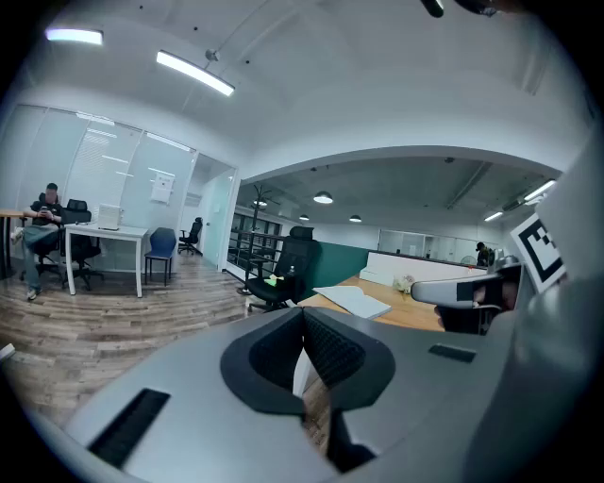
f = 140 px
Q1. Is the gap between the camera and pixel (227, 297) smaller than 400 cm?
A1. Yes

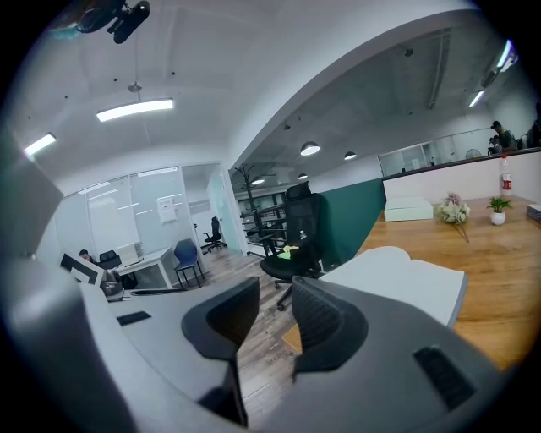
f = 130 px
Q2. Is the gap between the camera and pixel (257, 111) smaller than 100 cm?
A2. No

